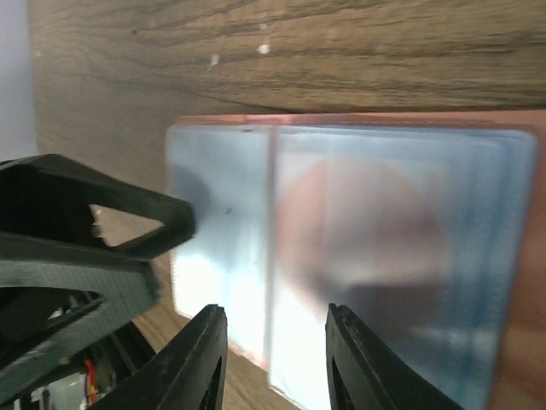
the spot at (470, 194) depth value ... 0.074 m
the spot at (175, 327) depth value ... 0.212 m
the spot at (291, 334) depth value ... 0.115 m
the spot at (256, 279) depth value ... 0.127 m
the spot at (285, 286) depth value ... 0.114 m
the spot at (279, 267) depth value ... 0.115 m
